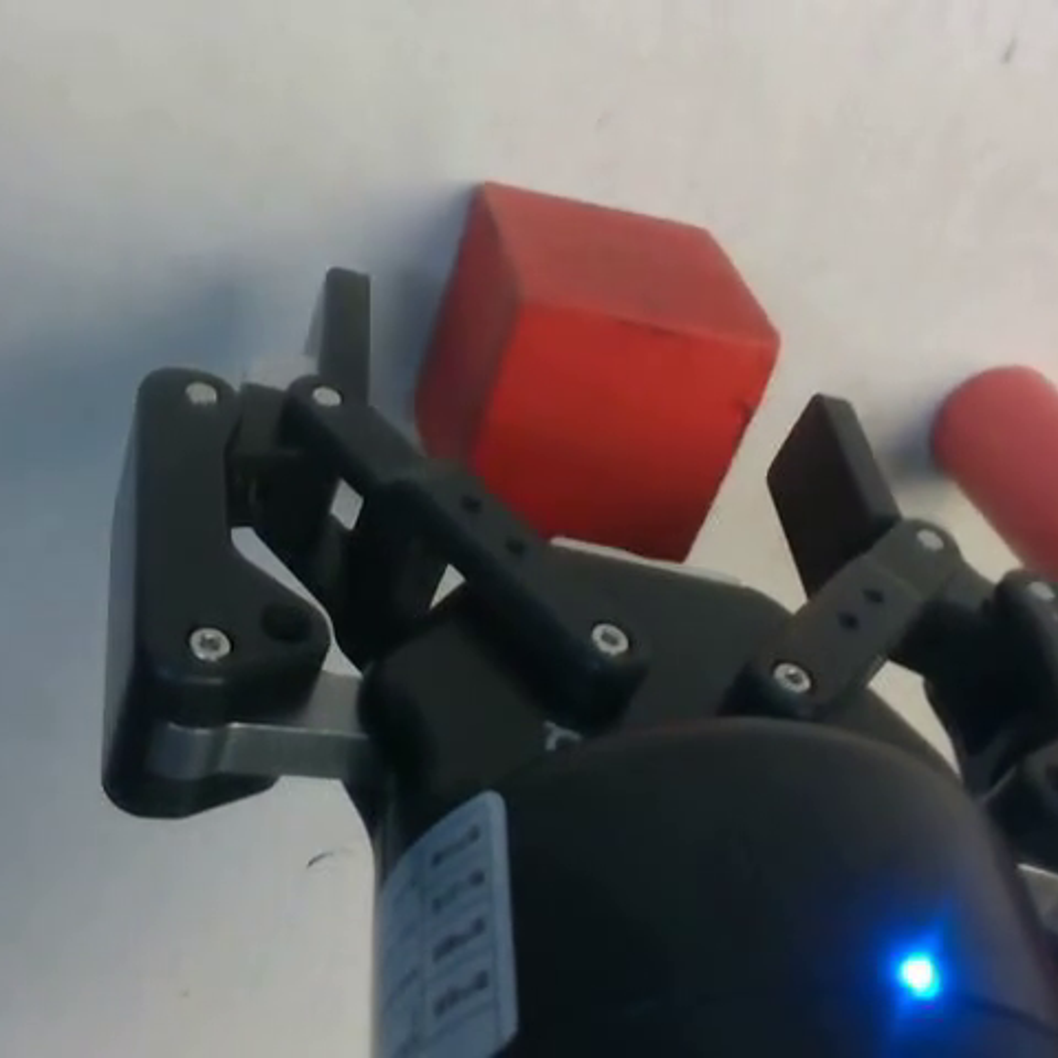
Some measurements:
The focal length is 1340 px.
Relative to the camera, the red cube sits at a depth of 9 inches.
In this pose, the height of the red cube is 2 inches.
